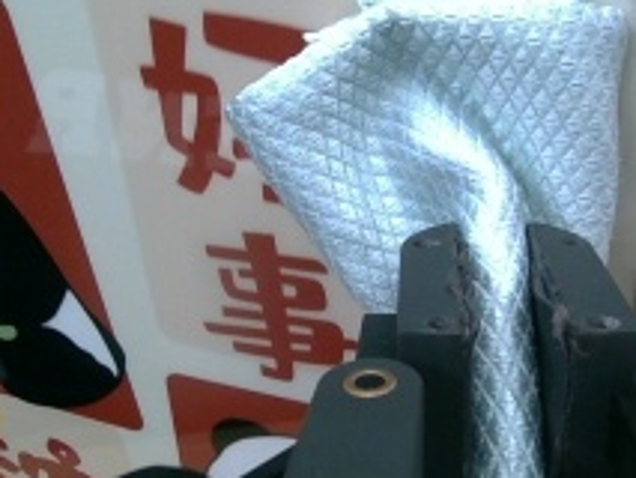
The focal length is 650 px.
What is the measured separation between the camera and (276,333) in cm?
17.5

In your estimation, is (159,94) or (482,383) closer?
(482,383)

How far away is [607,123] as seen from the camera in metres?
0.094

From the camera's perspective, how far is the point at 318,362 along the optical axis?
0.174 meters

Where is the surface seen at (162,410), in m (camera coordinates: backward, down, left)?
(-0.215, 0.054, 0.047)

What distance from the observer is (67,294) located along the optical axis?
0.206m

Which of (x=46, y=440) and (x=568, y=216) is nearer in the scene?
(x=568, y=216)

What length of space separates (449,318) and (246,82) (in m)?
0.084

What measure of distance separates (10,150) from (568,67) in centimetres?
14.8

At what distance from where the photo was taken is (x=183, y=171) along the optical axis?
161mm

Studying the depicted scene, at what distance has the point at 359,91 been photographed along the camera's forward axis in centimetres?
9.8

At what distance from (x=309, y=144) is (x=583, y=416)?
0.056m

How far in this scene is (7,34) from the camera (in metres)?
0.166

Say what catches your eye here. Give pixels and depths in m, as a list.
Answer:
- board (76, 183): 0.180 m
- cloth (464, 138): 0.096 m

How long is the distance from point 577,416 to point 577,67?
51mm

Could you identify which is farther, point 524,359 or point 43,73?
point 43,73

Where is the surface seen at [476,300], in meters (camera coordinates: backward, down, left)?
(-0.086, 0.008, -0.022)

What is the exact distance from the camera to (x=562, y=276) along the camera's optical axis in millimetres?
80
